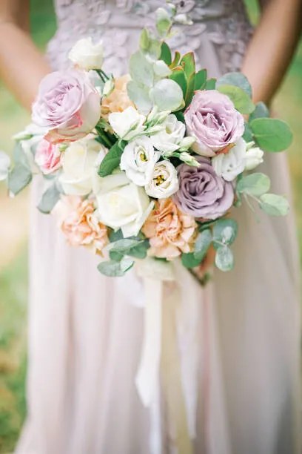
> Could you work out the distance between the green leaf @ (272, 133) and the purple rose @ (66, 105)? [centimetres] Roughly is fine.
23 centimetres
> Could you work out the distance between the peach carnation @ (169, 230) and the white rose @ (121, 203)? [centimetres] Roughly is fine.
6 centimetres
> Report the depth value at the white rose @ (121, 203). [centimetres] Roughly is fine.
79 centimetres
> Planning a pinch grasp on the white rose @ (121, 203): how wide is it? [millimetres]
64 millimetres
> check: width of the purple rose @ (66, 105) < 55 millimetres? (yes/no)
no
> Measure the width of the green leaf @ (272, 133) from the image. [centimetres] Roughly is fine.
4 centimetres
